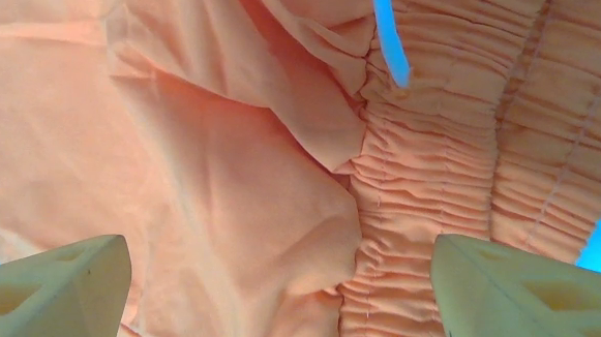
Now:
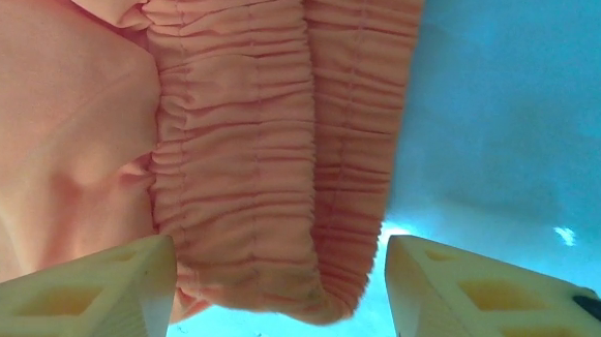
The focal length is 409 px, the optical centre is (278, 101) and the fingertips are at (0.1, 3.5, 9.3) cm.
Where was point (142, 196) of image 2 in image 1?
[333, 318]
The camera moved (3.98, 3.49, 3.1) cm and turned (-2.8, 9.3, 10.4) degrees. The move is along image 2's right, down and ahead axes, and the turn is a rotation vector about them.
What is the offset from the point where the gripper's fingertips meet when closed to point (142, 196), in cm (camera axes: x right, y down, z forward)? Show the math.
Same point in image 1: (333, 318)
Lens distortion: small
With the camera's turn undone = (333, 318) rotated by (2.8, -9.3, -10.4) degrees = (301, 283)
Shift in x = 301 - 142 = 159 px
Pixels from centre = 301 - 278 = 23 px
Depth = (focal length * move right - pixels from centre * move ahead) / shift = (409 * 3.98 - 23 * 3.1) / 159 = (1627.82 - 71.3) / 159 = 1556.52 / 159 = 9.8 cm
Right of the camera = (x - centre x) * depth / focal length = (142 - 278) * 9.8 / 409 = -3.3 cm
Down from the camera = (y - centre y) * depth / focal length = (196 - 101) * 9.8 / 409 = 2.3 cm
Offset = (right, down, depth) - fingertips = (-3.3, 2.3, 9.8) - (0.1, 3.5, 9.3) = (-3.4, -1.2, 0.5) cm
Between the fingers? maybe
